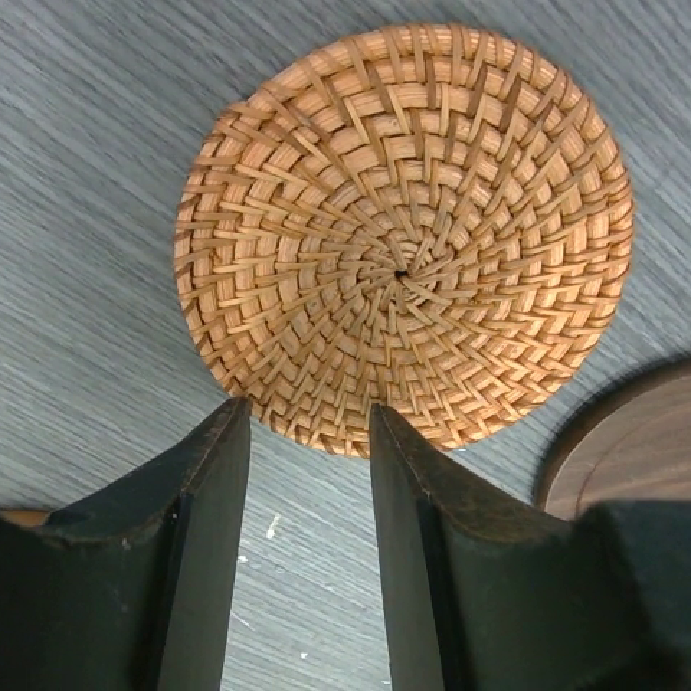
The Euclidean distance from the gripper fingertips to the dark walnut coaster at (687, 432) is 10.6cm.
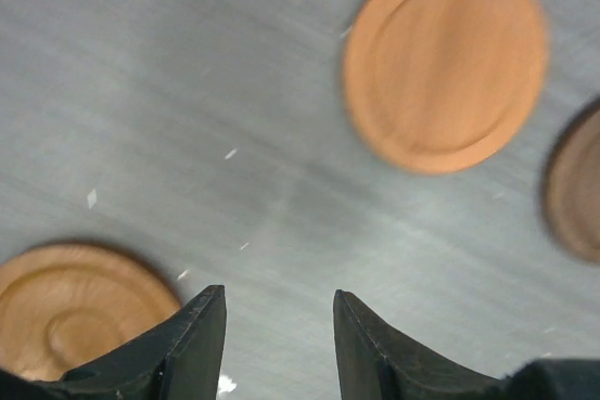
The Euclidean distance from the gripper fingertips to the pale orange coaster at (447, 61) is 12.7cm.
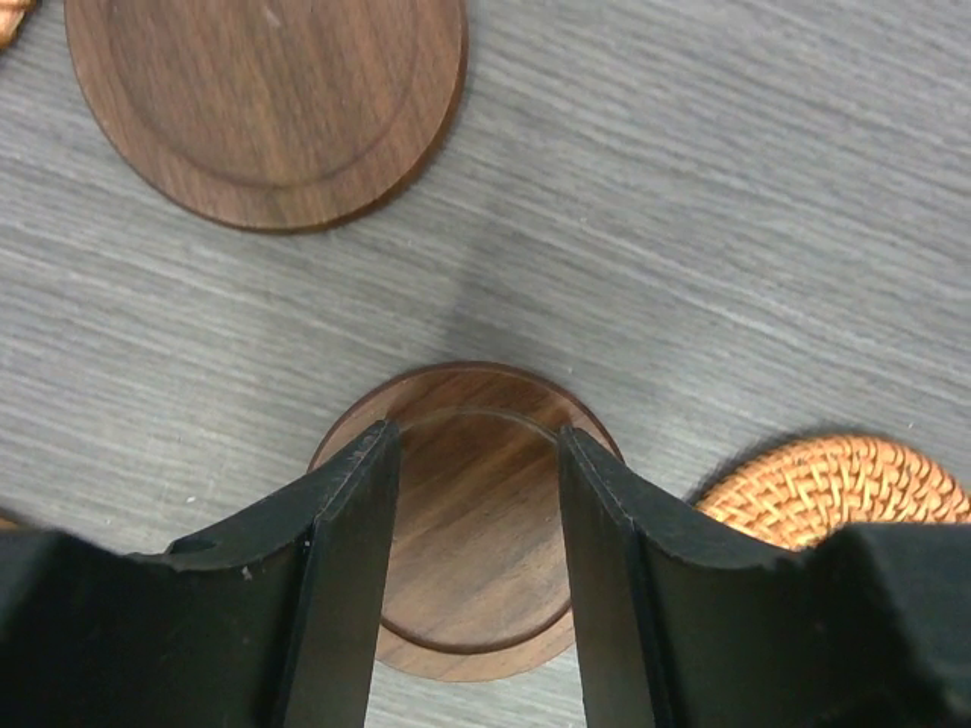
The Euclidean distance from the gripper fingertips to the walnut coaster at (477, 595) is 4.6cm.
